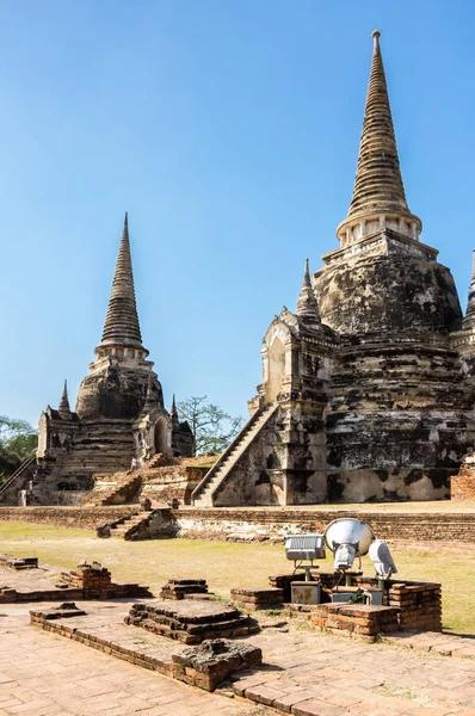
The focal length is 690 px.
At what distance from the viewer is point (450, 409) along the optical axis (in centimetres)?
2216

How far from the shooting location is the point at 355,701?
451cm

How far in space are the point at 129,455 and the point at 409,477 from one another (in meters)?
17.7

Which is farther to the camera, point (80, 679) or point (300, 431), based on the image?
point (300, 431)

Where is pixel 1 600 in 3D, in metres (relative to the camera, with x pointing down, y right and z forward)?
(3.10, -3.01, 8.81)

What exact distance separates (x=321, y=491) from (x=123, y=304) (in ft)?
68.0

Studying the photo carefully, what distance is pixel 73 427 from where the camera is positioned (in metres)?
36.2

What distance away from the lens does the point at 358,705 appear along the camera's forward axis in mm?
4422

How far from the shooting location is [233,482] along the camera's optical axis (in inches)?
810

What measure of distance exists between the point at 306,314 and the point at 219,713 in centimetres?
1976

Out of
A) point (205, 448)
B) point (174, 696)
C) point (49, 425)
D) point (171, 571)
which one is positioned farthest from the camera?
point (205, 448)

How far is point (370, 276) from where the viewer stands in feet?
82.1

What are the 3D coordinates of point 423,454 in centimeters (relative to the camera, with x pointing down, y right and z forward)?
(295, 570, 2123)

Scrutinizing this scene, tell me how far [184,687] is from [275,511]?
11.4m

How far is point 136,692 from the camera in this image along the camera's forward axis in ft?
16.1

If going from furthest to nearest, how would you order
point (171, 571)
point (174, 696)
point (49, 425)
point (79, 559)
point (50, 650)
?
point (49, 425) > point (79, 559) > point (171, 571) > point (50, 650) > point (174, 696)

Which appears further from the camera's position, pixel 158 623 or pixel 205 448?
pixel 205 448

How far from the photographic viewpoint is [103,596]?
29.9 feet

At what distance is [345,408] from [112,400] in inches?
664

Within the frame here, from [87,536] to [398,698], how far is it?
1685 centimetres

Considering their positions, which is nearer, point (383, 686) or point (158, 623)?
point (383, 686)

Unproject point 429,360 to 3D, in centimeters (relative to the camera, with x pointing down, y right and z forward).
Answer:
(10, 638, 2302)

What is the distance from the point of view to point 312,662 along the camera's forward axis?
550 cm
